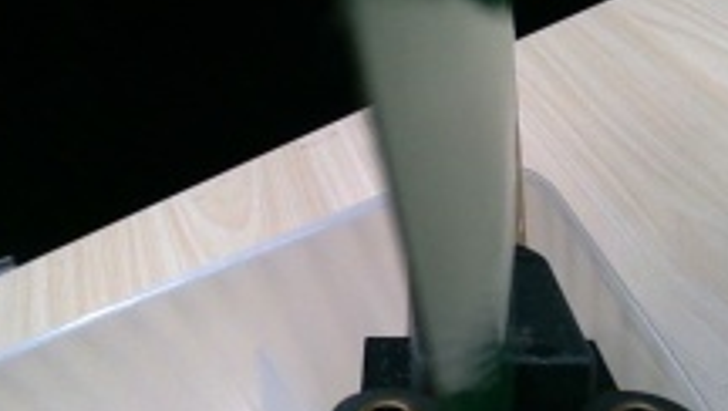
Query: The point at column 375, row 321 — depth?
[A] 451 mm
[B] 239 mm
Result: [B] 239 mm
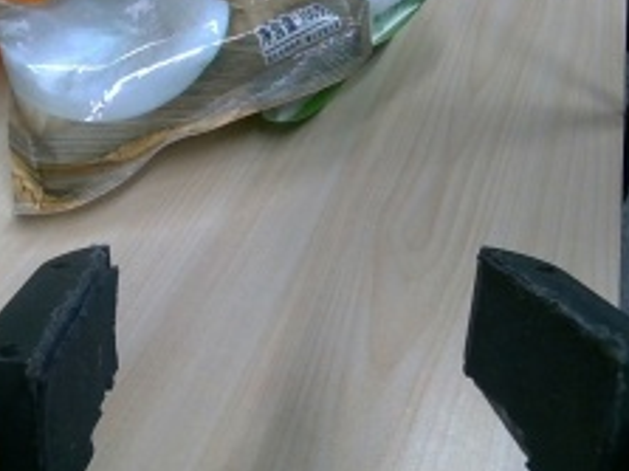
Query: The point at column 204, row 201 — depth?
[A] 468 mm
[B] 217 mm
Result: [B] 217 mm
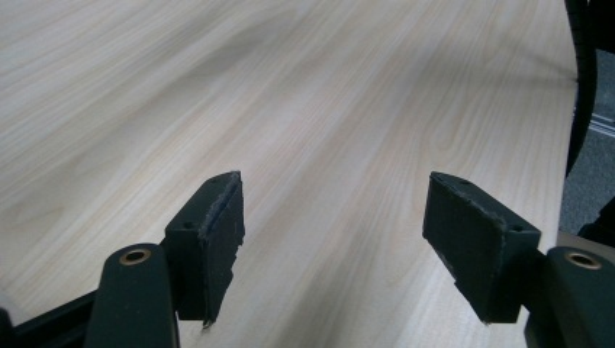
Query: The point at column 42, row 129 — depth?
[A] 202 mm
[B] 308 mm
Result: [A] 202 mm
